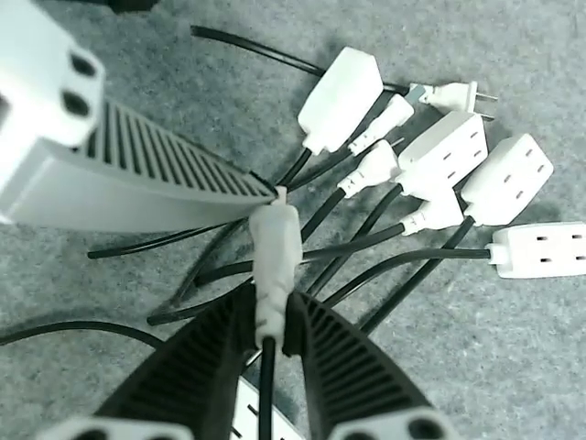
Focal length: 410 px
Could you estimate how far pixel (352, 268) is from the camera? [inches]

8.9

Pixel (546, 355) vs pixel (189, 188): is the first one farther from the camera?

yes

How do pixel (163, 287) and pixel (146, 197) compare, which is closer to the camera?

pixel (146, 197)

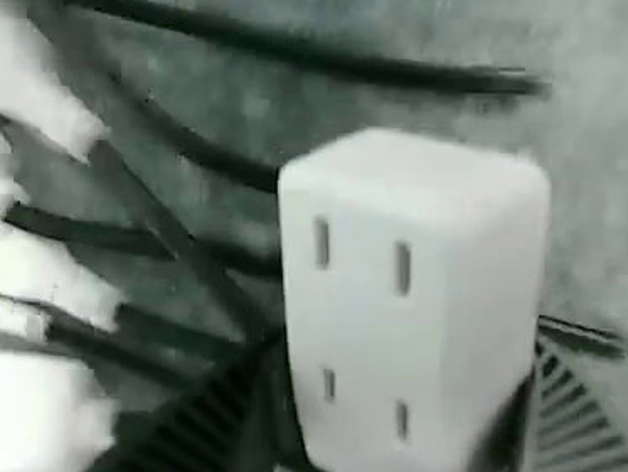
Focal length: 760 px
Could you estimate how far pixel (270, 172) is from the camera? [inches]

6.4

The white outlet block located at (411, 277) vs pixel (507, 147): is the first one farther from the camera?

no

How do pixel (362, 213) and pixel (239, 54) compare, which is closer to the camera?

pixel (362, 213)

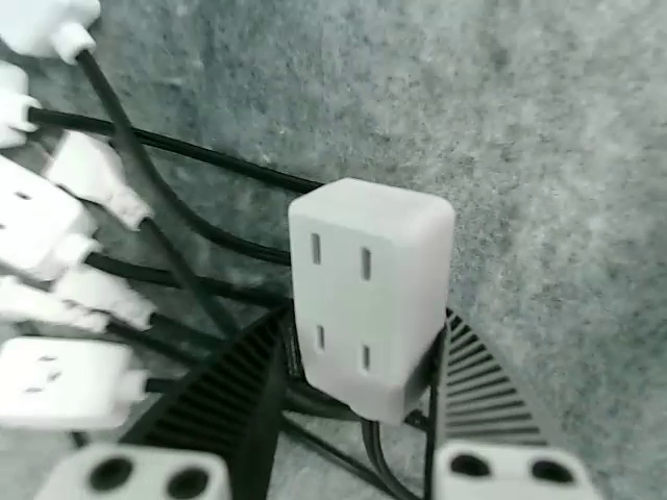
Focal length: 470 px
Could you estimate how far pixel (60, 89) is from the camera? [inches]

6.3

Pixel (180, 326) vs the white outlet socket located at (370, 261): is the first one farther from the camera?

yes

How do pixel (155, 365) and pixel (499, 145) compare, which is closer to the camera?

pixel (499, 145)

